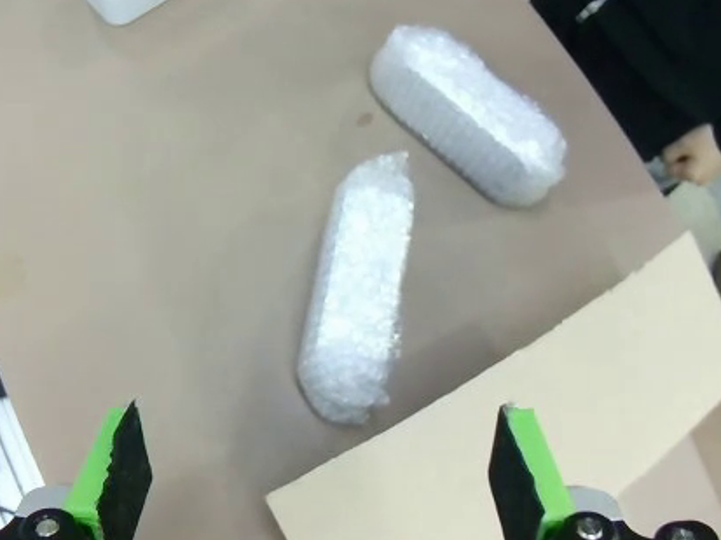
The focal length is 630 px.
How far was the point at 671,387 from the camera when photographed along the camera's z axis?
1.281ft

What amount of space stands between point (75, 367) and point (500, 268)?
1.128 ft

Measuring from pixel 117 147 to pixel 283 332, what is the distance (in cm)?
20.4

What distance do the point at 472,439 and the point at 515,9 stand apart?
1.513ft

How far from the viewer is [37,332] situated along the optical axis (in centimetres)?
42.9

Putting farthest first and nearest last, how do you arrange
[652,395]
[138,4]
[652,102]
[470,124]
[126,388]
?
[652,102] > [138,4] > [470,124] > [126,388] > [652,395]

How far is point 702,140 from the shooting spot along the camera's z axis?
0.69 m

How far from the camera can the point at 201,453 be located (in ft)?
1.41

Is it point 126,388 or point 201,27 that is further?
point 201,27

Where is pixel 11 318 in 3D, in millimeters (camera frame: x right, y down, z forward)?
(-263, 40, 428)

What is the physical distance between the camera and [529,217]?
53.9cm

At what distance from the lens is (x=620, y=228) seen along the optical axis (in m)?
0.56

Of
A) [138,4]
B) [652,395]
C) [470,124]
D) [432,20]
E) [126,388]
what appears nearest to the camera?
[652,395]

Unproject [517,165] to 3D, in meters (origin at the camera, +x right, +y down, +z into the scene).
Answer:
(0.122, -0.079, 0.474)

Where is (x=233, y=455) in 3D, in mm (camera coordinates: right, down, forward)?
(-89, 133, 434)

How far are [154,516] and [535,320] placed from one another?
0.33 meters

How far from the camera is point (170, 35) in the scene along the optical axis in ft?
1.72

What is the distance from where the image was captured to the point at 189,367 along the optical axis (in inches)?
17.57

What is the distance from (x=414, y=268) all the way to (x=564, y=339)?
0.16 m

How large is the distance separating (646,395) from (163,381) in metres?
0.34

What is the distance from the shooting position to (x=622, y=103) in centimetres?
70.8

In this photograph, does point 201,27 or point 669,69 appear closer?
point 201,27

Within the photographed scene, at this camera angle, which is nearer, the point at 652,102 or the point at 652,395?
the point at 652,395
